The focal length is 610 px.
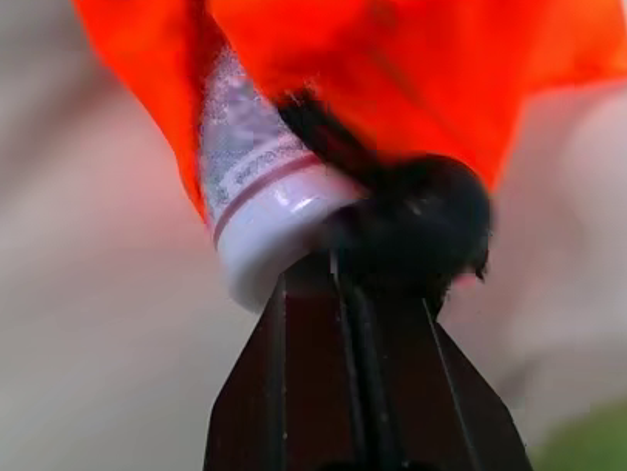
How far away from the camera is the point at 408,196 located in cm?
8.1

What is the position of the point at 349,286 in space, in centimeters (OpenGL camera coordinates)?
(0.5, -0.7, -7.9)

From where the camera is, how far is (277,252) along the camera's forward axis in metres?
0.087

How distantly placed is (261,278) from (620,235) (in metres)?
0.089

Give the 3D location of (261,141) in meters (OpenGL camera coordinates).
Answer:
(-0.008, 0.014, -0.091)

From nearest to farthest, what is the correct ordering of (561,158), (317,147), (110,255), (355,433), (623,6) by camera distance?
(355,433), (317,147), (110,255), (561,158), (623,6)

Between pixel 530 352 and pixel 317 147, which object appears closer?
pixel 317 147

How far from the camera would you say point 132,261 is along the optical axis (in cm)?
11.3

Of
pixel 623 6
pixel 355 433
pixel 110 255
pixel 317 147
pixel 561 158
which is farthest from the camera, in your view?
pixel 623 6

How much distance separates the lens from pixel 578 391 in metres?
0.114

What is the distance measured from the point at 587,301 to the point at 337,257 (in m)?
0.069

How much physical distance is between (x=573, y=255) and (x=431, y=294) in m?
0.065

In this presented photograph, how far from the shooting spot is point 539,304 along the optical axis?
0.124m

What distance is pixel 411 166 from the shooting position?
0.085 meters

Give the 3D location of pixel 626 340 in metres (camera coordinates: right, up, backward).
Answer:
(0.061, -0.020, -0.123)

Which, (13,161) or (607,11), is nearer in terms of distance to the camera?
(13,161)

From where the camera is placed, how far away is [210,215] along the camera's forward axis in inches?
3.99

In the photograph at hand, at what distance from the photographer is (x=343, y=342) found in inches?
2.77

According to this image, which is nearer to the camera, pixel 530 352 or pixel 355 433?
pixel 355 433

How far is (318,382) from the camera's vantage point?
64 millimetres

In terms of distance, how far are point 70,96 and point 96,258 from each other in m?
0.043

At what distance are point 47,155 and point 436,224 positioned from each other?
0.284ft

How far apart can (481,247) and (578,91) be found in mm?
101
